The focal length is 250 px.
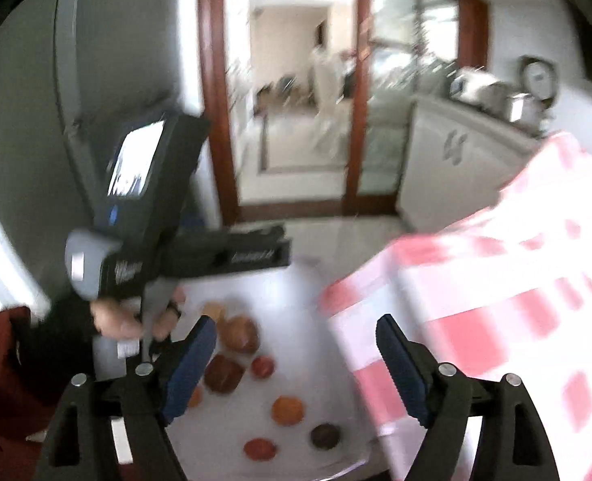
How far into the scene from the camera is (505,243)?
0.800 feet

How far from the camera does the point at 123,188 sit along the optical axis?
13.9 centimetres

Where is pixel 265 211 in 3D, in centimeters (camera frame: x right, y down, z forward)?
(-19.9, -18.9, 160.3)

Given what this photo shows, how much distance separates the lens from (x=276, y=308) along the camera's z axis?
0.458 metres

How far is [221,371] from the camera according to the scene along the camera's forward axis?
312 mm

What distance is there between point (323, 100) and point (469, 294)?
2492 mm

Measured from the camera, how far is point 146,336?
0.140 m

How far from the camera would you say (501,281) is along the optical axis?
20.4cm

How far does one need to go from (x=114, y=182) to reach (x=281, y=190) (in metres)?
1.729

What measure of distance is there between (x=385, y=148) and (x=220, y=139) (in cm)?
96.4

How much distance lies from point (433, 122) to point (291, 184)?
118.1 centimetres

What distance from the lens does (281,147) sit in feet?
8.694

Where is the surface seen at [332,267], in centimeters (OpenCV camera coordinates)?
(17.7, 13.3, 121.4)

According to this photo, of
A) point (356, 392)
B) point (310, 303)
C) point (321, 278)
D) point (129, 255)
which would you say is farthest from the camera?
point (310, 303)

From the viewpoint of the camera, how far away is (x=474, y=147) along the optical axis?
713 mm

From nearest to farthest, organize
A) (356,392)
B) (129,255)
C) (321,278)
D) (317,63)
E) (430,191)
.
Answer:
(129,255) → (356,392) → (321,278) → (430,191) → (317,63)

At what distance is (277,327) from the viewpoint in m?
0.428

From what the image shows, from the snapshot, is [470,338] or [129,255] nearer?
[129,255]

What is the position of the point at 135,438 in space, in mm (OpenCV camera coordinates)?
(-43, 52, 40)

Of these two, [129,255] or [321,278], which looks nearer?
[129,255]

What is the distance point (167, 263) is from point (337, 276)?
1.079 metres

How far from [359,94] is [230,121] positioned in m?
0.702

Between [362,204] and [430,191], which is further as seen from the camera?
[362,204]
